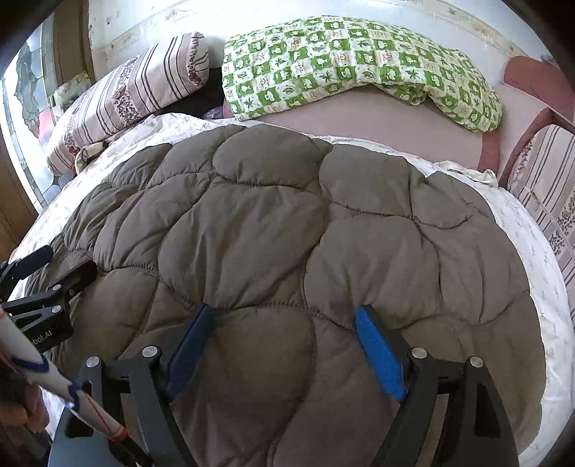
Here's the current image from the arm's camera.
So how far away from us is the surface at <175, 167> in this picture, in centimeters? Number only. 18.5
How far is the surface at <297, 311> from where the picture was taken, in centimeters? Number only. 10.4
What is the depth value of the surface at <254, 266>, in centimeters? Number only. 11.8
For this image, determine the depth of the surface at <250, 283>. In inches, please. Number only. 4.4
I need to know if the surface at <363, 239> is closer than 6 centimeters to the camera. no
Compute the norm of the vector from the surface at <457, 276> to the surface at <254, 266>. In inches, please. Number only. 5.6
